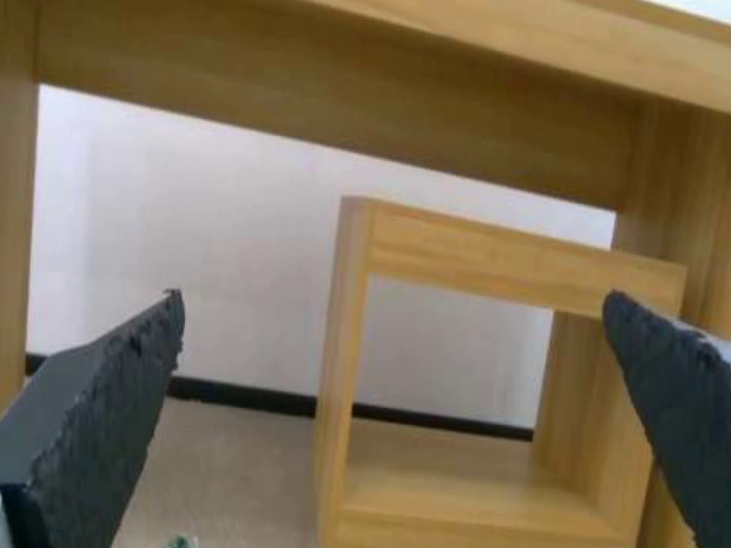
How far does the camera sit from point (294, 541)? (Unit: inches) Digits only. 35
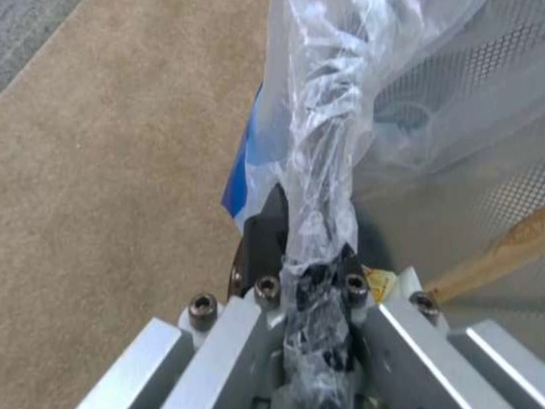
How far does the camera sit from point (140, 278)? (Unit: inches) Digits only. 16
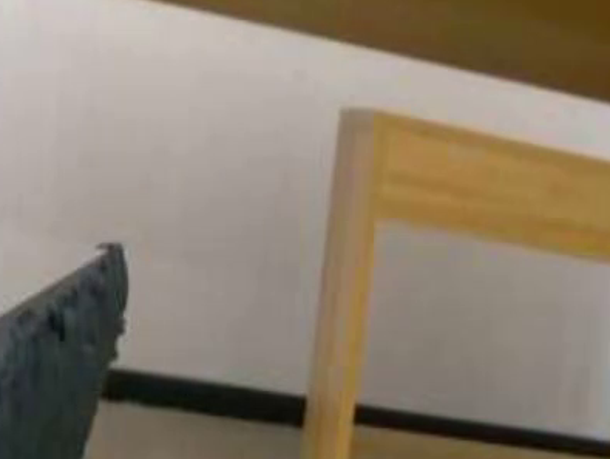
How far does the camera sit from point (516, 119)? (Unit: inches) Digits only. 57
